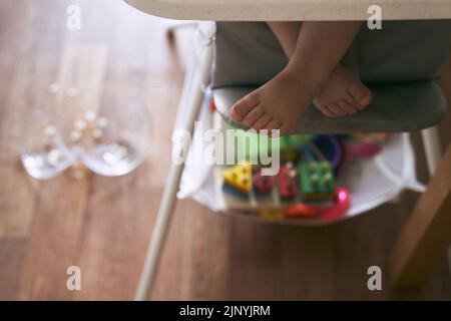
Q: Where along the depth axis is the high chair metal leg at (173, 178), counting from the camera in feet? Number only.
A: 4.7
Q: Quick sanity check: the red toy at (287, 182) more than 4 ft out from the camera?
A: Yes.
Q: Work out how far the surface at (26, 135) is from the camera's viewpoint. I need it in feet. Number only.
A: 6.0
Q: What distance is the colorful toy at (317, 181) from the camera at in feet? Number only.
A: 5.5
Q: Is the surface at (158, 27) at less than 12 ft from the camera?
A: Yes.
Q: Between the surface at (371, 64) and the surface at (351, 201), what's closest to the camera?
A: surface at (371, 64)
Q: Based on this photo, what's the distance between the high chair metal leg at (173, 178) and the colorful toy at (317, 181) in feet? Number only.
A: 1.1
